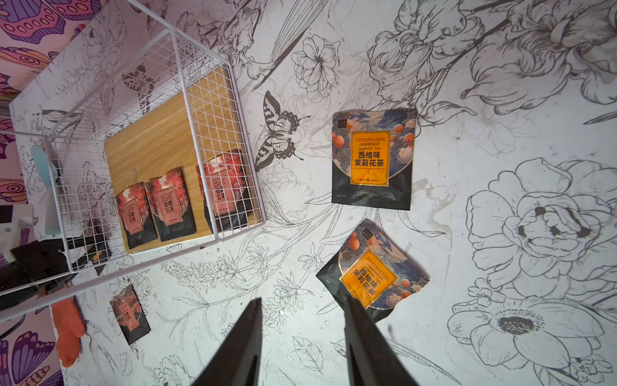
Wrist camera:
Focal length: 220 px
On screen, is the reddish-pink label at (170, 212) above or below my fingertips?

Above

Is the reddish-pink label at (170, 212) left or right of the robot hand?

Left

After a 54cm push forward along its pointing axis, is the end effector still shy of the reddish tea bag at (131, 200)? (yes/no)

No

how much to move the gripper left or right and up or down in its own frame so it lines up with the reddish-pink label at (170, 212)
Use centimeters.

Left by 19.9cm; down by 8.5cm

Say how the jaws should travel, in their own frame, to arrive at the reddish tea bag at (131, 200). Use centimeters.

Left by 28.3cm; down by 8.6cm; forward by 24.5cm

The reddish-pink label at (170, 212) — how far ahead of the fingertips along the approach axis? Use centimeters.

Roughly 21.0cm

